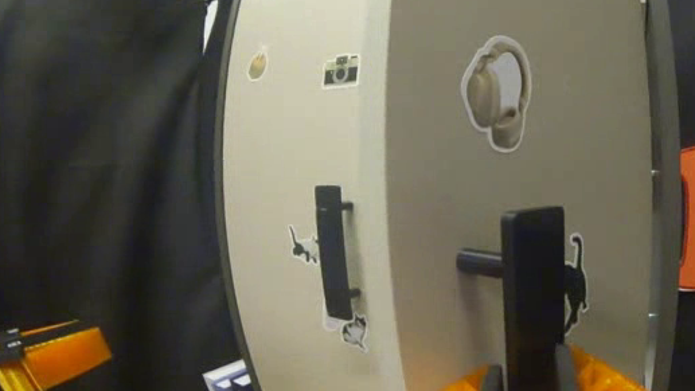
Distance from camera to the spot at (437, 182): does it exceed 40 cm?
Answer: No
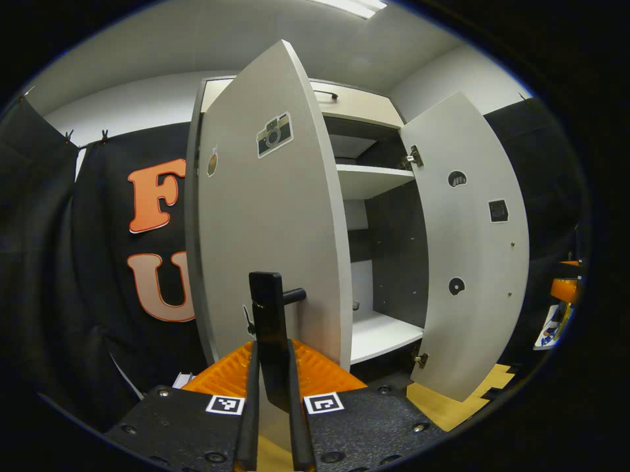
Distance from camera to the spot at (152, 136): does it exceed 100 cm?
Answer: No
